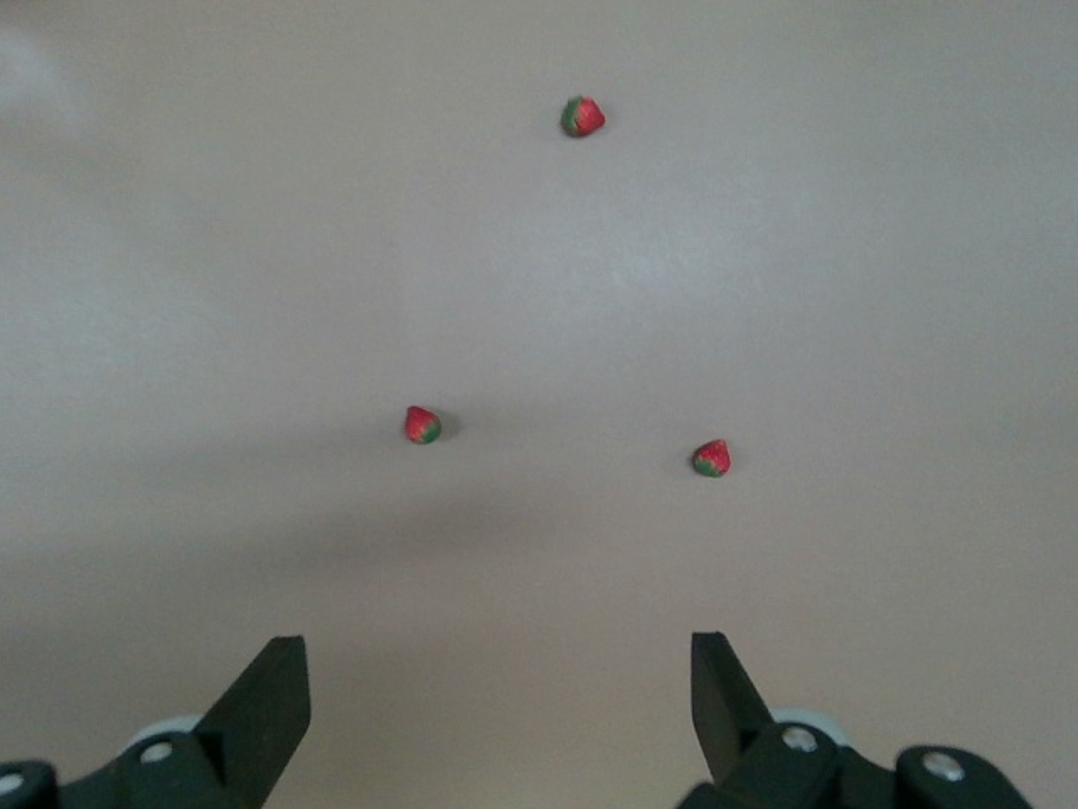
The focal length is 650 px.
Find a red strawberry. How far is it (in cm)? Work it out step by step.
Location: (581, 117)
Edge pixels: (563, 125), (599, 107)
Apparent size = sqrt((599 - 563)^2 + (125 - 107)^2) = 40 px
Real size: about 3.5 cm
Distance from the camera = focal length * real size / apparent size = 650 * 3.5 / 40 = 56.9 cm
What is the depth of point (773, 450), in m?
0.631
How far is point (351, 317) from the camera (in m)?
0.611
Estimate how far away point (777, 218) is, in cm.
59.9
